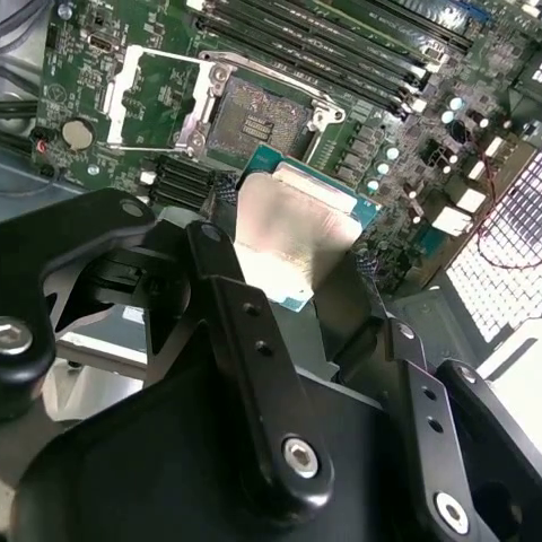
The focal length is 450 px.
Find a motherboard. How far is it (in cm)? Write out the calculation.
Location: (383, 95)
Endpoints: (36, 146), (515, 146)
Span in pixels = 515 - 36 = 479 px
Actual span: about 32.1 cm
Depth = focal length * actual span / span in pixels = 450 * 32.1 / 479 = 30.2 cm
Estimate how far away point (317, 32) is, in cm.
26.8
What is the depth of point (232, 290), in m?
0.088
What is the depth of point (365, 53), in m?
0.275
